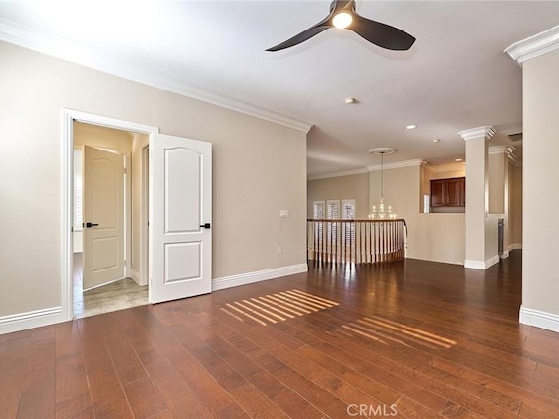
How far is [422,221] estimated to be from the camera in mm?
7594

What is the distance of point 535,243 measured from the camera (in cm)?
263

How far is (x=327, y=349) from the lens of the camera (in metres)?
2.26

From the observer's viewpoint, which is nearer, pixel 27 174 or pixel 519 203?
pixel 27 174

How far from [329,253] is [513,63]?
4.76 m

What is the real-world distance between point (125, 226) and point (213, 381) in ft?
12.4

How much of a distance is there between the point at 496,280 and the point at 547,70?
3362 millimetres

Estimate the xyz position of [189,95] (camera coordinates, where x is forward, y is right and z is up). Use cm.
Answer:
(384, -123, 157)

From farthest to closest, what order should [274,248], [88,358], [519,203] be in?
[519,203]
[274,248]
[88,358]

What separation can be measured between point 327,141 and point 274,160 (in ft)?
7.23

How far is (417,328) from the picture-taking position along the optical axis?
8.65 feet

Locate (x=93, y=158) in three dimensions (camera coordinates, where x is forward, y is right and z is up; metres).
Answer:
(4.35, -2.83, 0.78)

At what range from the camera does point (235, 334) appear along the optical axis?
2598mm

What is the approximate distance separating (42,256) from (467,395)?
3801 mm

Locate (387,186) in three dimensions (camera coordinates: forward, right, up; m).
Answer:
(9.06, 3.64, 0.78)

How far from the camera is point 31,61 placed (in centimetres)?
284

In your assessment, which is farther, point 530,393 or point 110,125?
point 110,125

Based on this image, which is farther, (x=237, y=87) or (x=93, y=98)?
(x=237, y=87)

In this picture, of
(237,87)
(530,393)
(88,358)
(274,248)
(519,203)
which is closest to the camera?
(530,393)

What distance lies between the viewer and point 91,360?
7.19 ft

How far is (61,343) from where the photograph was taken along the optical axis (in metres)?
2.49

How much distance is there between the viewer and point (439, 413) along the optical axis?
1.49 m

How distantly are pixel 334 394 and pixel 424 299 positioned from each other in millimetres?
2451
